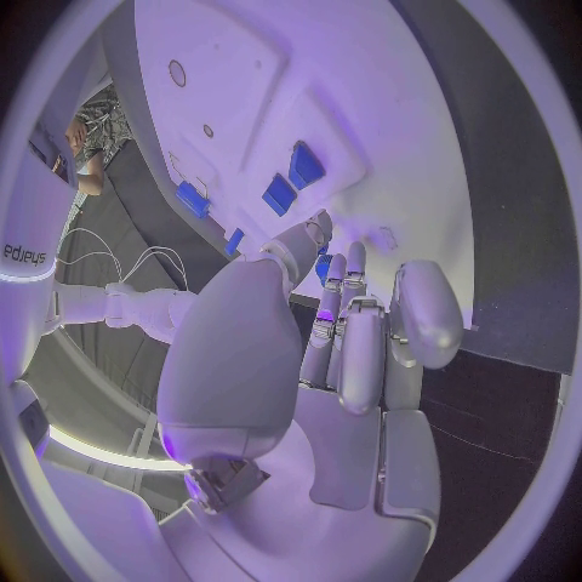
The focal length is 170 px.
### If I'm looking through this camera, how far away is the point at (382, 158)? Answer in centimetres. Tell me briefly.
The camera depth at the point at (382, 158) is 7.2 cm.

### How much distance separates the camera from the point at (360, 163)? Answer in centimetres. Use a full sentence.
Seen from the camera, the point at (360, 163) lies at a depth of 8.1 cm.

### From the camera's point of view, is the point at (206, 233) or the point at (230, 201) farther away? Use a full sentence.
Depth comparison of the point at (230, 201) and the point at (206, 233): the farther is the point at (206, 233).

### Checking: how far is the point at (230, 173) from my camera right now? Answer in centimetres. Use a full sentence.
Looking through the camera, the point at (230, 173) is about 16.0 cm away.

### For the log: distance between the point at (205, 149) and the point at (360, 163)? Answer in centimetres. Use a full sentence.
The point at (205, 149) and the point at (360, 163) sit about 16.5 cm from each other.

